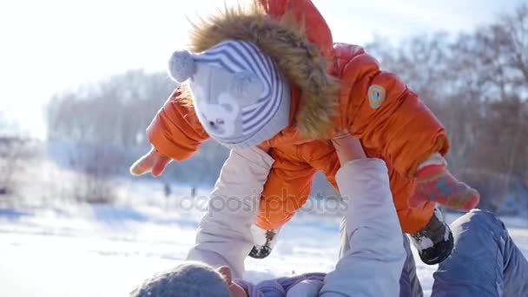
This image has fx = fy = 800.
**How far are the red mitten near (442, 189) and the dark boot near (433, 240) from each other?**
26.4cm

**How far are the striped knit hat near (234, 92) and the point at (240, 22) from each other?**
16.6cm

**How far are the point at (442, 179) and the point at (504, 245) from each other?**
33.5cm

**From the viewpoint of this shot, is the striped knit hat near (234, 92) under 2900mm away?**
yep

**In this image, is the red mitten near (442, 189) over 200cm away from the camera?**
nope

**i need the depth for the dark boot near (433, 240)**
161.2cm

